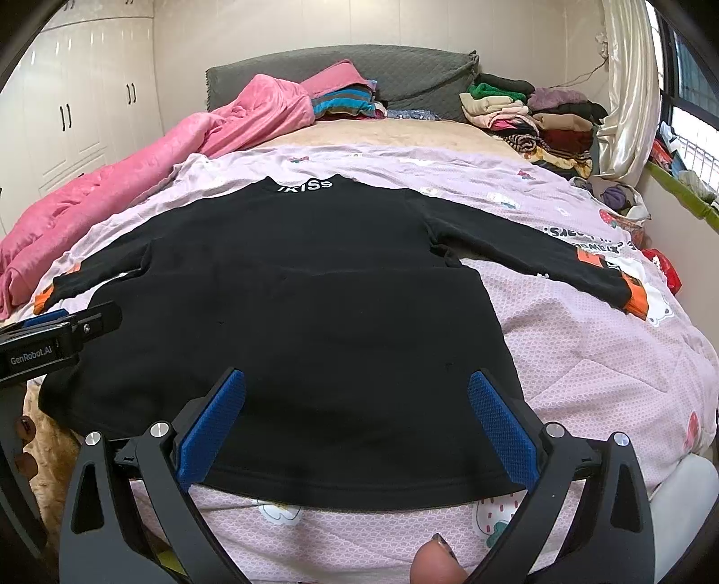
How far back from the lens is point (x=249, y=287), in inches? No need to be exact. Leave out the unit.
10
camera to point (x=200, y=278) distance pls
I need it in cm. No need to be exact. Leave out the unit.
26
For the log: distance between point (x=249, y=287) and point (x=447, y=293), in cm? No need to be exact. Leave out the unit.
18
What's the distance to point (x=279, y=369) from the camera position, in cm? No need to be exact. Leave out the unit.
18
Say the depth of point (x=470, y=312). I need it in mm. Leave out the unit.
210
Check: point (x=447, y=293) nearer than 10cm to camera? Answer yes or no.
No
